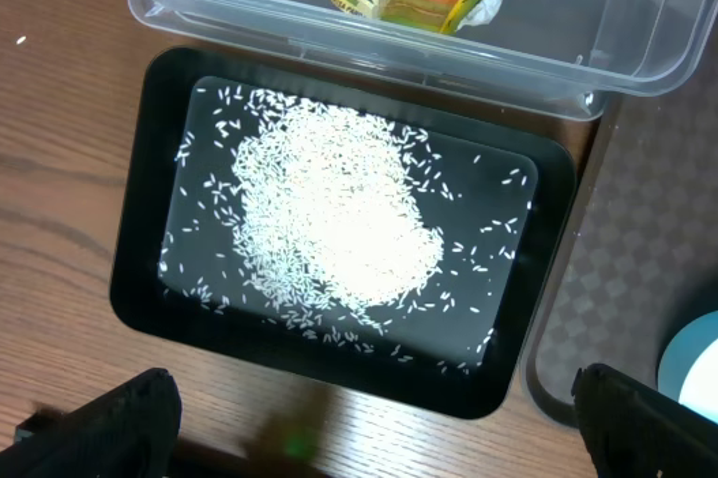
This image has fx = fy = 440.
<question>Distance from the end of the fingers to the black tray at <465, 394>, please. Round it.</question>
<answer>roughly 24 centimetres</answer>
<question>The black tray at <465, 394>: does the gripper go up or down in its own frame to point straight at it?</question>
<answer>down</answer>
